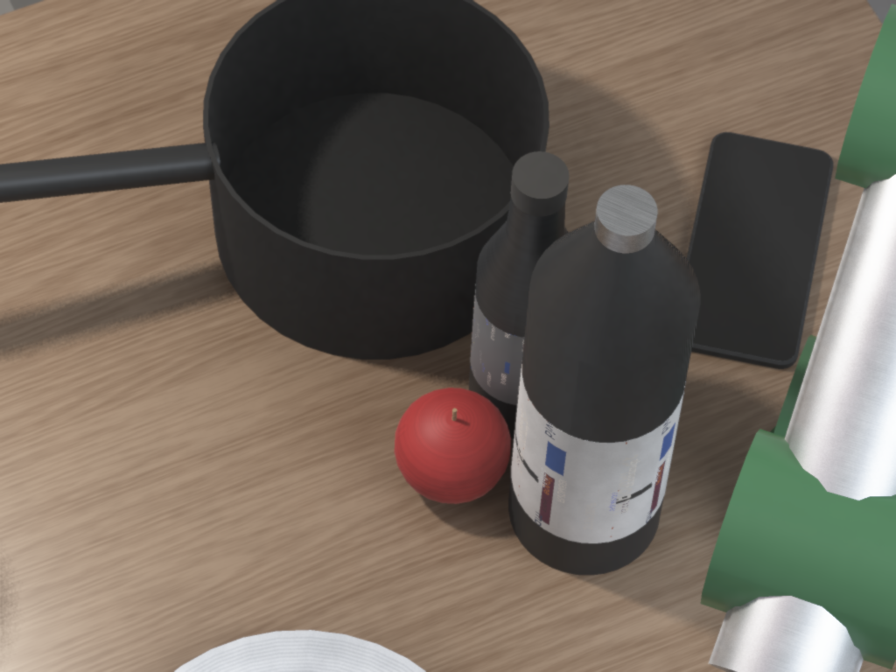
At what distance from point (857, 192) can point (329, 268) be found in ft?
1.18

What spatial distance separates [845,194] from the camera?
1916 mm

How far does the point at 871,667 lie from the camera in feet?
5.75

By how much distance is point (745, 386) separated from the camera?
72.59 inches

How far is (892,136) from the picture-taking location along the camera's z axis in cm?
143.4

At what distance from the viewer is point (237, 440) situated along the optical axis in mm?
1814

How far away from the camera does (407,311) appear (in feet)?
5.91

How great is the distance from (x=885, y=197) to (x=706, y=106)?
507 mm

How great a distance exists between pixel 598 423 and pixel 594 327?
0.08 meters

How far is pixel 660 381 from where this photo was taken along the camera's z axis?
1602 mm

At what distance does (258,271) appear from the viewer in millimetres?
1808

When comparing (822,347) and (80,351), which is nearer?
(822,347)

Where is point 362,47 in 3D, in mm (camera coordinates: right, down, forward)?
(-52, -176, 1901)

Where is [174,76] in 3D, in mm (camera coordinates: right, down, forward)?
(-171, -162, 1947)

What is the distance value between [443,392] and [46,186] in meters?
0.25

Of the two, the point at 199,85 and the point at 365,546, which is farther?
the point at 199,85

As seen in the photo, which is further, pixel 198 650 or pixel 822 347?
pixel 198 650

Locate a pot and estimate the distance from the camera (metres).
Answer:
(347, 166), 1.911 metres

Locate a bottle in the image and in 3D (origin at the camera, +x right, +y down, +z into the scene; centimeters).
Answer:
[601, 388], at (7.9, 2.7, 159.5)
